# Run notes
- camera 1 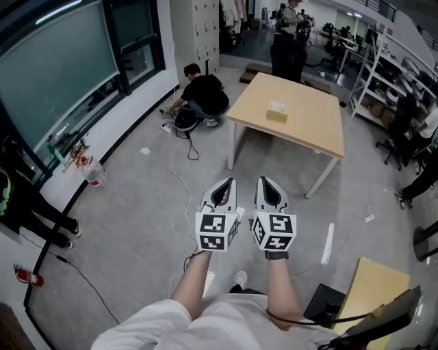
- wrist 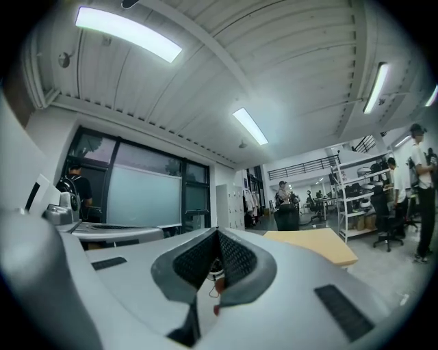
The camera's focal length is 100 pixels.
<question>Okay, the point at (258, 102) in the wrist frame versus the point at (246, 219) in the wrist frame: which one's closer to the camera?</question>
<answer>the point at (258, 102) in the wrist frame</answer>
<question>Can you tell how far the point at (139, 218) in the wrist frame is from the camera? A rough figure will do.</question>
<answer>approx. 1.7 meters</answer>
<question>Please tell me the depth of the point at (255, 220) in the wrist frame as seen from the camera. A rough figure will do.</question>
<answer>approx. 3.9 meters</answer>
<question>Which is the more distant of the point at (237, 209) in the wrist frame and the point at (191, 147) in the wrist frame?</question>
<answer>the point at (237, 209) in the wrist frame</answer>
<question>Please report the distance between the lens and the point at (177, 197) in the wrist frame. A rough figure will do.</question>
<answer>approx. 2.4 meters</answer>
